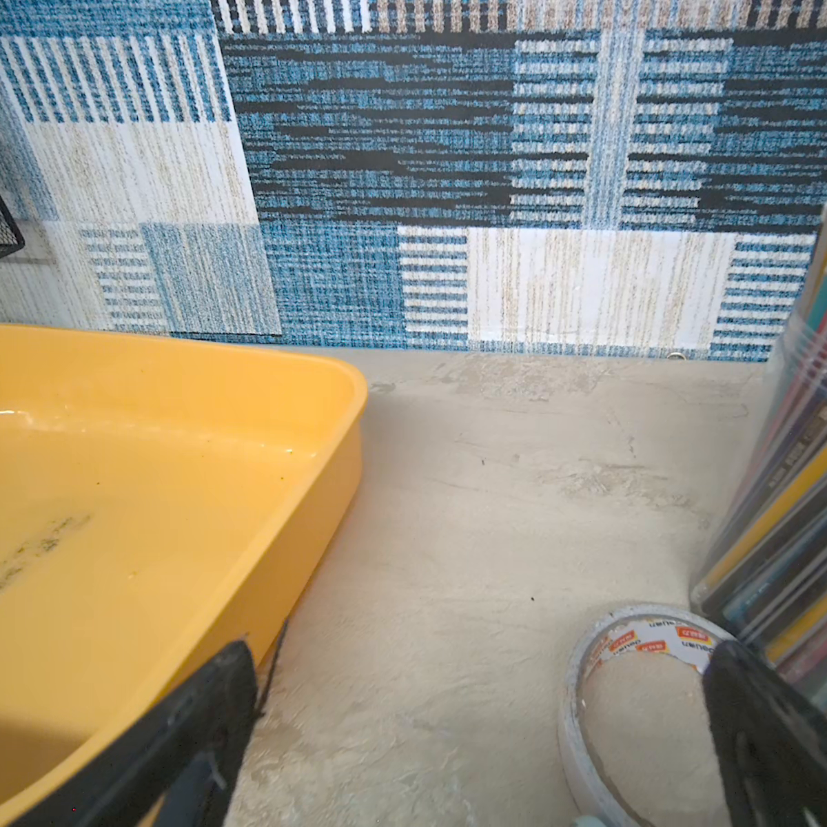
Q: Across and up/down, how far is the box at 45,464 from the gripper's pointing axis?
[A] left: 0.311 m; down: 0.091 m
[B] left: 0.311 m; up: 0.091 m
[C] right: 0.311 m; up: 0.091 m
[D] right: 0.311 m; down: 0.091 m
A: [A]
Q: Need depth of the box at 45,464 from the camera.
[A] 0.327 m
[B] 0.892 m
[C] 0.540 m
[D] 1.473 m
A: [A]
